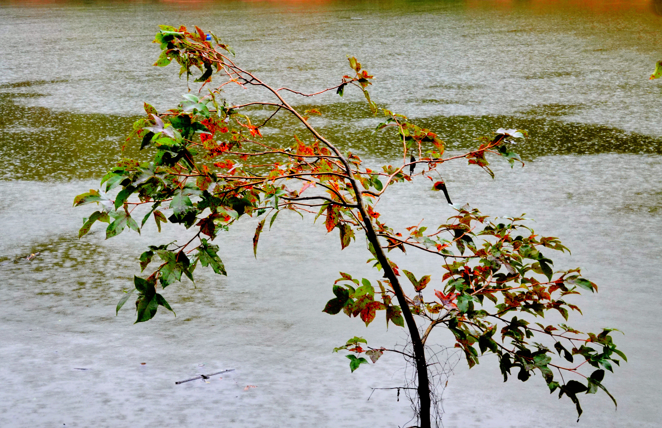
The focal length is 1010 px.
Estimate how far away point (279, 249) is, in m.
5.160
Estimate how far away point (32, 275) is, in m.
4.878
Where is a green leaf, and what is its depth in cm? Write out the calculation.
Location: (145, 299)
Edge pixels: (145, 280), (145, 320)
Apparent size = 320 − 280 = 40 px
Physical size ≈ 10.8 cm
Distance = focal length × physical size / apparent size = 1010 × 10.8 / 40 = 272.7 cm
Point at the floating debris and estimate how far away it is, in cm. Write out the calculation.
Location: (204, 376)
Edge pixels: (175, 383), (234, 369)
Apparent size = √((234 − 175)² + (383 − 369)²) = 61 px
Physical size ≈ 23.4 cm
Distance = focal length × physical size / apparent size = 1010 × 23.4 / 61 = 387.4 cm
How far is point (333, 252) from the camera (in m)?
5.092
